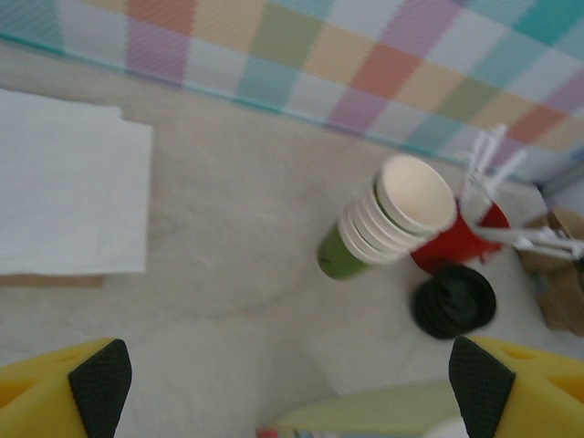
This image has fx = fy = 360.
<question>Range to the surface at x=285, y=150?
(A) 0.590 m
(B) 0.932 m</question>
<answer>A</answer>
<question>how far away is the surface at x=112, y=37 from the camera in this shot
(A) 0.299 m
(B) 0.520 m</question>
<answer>B</answer>
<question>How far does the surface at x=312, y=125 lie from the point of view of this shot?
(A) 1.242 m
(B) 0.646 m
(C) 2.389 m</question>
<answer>B</answer>
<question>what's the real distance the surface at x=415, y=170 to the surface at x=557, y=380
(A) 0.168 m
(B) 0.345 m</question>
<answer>B</answer>
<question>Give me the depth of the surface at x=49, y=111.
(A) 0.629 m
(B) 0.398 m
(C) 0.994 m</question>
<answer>B</answer>
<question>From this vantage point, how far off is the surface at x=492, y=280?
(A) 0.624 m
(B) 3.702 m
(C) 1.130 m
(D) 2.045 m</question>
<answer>A</answer>
